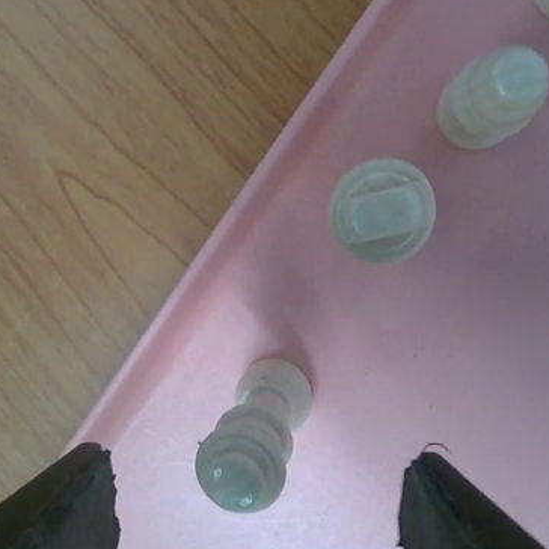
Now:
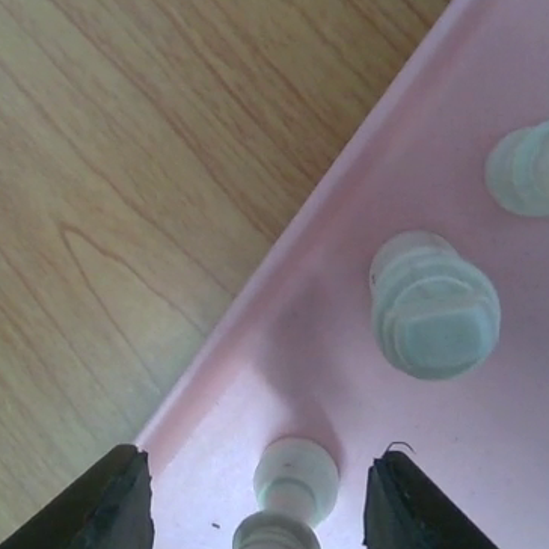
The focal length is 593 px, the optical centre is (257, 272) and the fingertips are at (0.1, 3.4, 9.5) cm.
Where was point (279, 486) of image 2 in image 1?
[258, 392]
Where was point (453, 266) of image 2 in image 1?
[396, 166]
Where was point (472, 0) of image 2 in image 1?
out of view
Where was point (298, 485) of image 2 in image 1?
[273, 393]
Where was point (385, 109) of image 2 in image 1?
[346, 54]
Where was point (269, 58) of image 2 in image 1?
[246, 15]
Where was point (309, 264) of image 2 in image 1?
[282, 199]
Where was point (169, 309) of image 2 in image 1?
[157, 246]
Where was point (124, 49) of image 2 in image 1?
[115, 9]
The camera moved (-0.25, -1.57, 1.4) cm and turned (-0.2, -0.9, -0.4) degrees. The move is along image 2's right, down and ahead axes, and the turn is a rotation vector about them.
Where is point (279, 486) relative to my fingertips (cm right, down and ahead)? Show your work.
In image 1: (258, 392)
Lens distortion: small
Corrected for the turn = (258, 392) rotated by (0.2, 0.9, 0.4) degrees = (266, 390)
Shift in y = 390 - 486 = -96 px
Pixels from centre = 390 - 272 = 118 px
Depth = (focal length × move down - pixels from centre × move ahead) / shift = (593 × (-1.57) - 118 × 1.4) / (-96) = (-931.01 - 165.2) / (-96) = -1096.21 / (-96) = 11.4 cm
Right of the camera = (x - centre x) × depth / focal length = (279 - 257) × 11.4 / 593 = 0.4 cm
Down from the camera = (y - centre y) × depth / focal length = (486 - 272) × 11.4 / 593 = 4.1 cm
From the fingertips = (right, down, depth) - fingertips = (0.4, 4.1, 11.4) - (0.1, 3.4, 9.5) = (0.3, 0.7, 1.9) cm
Between the fingers? maybe
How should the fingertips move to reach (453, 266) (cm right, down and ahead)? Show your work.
In image 1: (396, 166)
Lens distortion: small
Corrected for the turn = (396, 166) rotated by (0.2, 0.9, 0.4) degrees = (407, 164)
Shift in y = 164 - 266 = -102 px
Pixels from centre = 164 - 272 = -108 px
Depth = (focal length × move down - pixels from centre × move ahead) / shift = (593 × (-1.57) - (-108) × 1.4) / (-102) = (-931.01 - (-151.2)) / (-102) = -779.81 / (-102) = 7.6 cm
Right of the camera = (x - centre x) × depth / focal length = (453 - 257) × 7.6 / 593 = 2.5 cm
Down from the camera = (y - centre y) × depth / focal length = (266 - 272) × 7.6 / 593 = -0.1 cm
From the fingertips = (right, down, depth) - fingertips = (2.5, -0.1, 7.6) - (0.1, 3.4, 9.5) = (2.4, -3.5, -1.9) cm
Between the fingers? no
